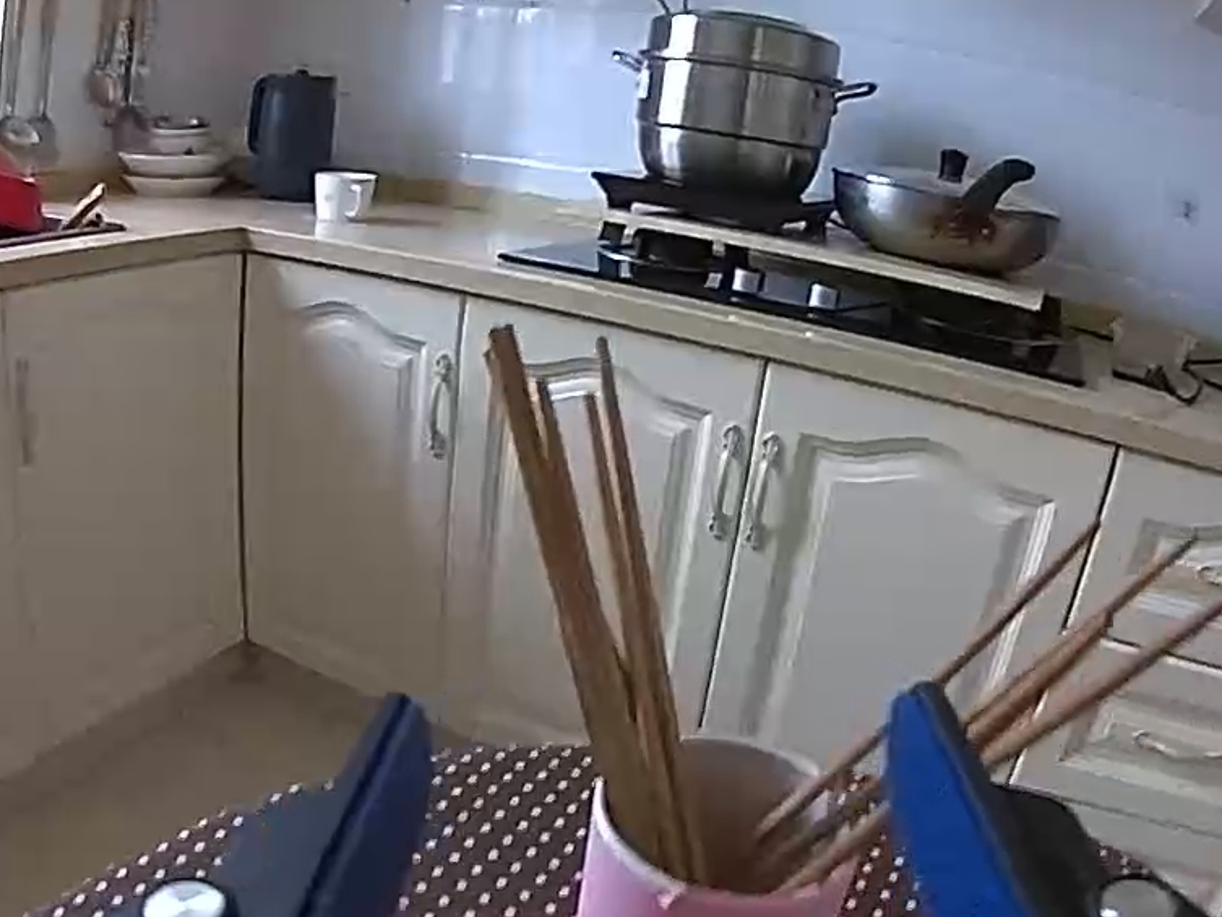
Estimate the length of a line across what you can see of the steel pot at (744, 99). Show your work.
Actual size: about 26.4 cm
Edges: (647, 50), (819, 157)
Apparent size = sqrt((819 - 647)^2 + (157 - 50)^2) = 203 px
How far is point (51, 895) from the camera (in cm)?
100.3
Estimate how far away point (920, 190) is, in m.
1.116
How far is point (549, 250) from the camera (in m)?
1.310
